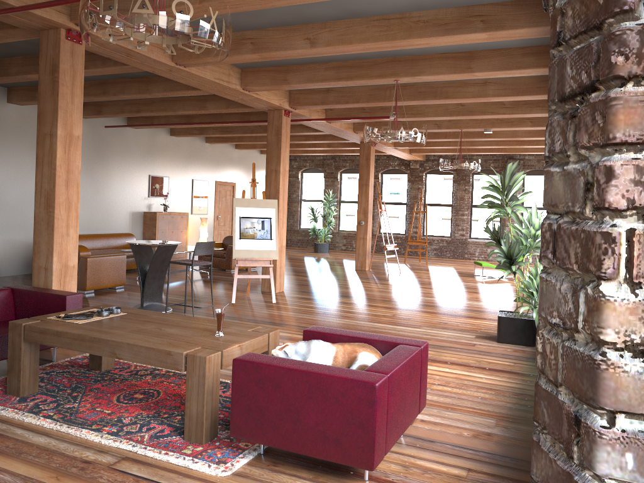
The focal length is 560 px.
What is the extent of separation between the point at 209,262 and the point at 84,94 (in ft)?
13.6

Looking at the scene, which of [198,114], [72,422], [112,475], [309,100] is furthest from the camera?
[198,114]

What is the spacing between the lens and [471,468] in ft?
10.5

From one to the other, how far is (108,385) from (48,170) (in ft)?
7.42

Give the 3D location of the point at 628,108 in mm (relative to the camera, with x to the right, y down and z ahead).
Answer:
(353, -124, 642)

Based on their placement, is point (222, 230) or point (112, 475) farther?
point (222, 230)

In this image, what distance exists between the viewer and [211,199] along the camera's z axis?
15688 mm

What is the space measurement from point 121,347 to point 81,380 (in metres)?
1.14

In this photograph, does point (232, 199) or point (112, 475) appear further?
point (232, 199)

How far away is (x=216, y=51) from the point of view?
3384 mm

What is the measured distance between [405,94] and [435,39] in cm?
307

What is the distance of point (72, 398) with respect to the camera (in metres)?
4.02

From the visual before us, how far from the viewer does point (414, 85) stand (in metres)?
8.37

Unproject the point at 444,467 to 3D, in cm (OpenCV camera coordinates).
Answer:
(70, 145, 320)

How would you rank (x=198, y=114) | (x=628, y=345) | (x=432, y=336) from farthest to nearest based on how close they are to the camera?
(x=198, y=114) → (x=432, y=336) → (x=628, y=345)

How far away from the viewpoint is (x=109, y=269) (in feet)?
29.3

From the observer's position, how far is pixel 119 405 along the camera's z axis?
3917 mm

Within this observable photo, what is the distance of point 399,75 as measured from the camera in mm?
6954

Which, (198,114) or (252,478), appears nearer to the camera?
(252,478)

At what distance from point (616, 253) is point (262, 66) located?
24.5ft

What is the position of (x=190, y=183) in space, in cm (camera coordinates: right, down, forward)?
(-349, -85, 1483)

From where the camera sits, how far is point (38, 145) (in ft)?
17.8

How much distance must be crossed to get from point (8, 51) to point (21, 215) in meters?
3.90
